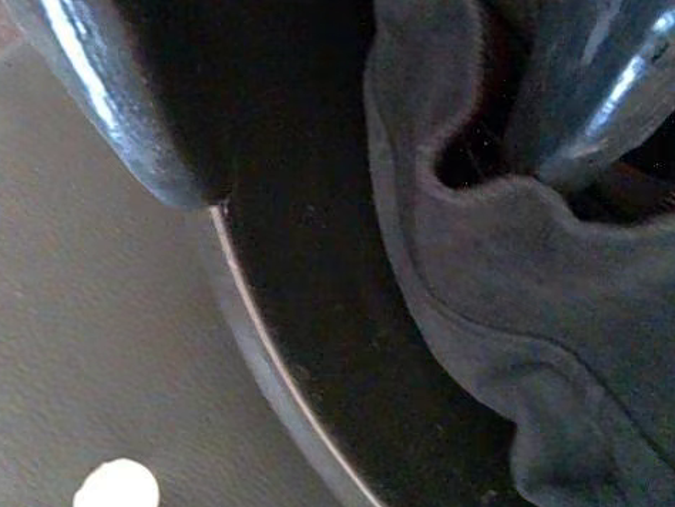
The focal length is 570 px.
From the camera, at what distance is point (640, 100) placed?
0.227 ft

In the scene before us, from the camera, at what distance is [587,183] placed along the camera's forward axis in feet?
0.289

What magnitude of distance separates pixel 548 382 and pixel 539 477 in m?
0.022

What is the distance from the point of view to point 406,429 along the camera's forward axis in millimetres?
128

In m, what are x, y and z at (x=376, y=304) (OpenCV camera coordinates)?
(0.009, 0.012, 0.134)

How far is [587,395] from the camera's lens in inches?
3.67

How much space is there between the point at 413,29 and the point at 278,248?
0.054 metres

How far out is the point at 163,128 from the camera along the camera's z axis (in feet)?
0.237

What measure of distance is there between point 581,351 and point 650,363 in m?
0.011

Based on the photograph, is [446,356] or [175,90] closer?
[175,90]

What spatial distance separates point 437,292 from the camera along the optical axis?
11.8cm

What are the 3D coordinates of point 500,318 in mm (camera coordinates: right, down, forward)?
(30, 12, 103)

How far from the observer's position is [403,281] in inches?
5.13

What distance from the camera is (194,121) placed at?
76mm

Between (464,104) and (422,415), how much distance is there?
0.234ft

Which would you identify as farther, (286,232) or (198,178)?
(286,232)

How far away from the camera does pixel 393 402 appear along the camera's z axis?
0.426 ft

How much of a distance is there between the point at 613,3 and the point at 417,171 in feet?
0.177

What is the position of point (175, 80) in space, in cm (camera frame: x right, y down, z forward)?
(-1.9, -2.1, 6.8)

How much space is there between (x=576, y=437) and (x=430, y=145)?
5.9 cm
